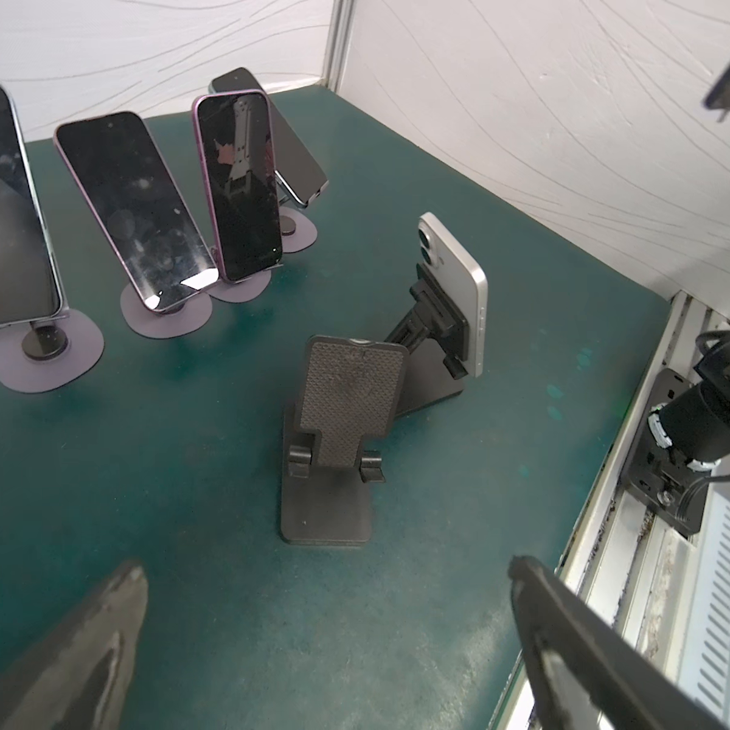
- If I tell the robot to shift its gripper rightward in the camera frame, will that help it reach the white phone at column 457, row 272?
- yes
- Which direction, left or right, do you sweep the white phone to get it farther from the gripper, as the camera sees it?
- right
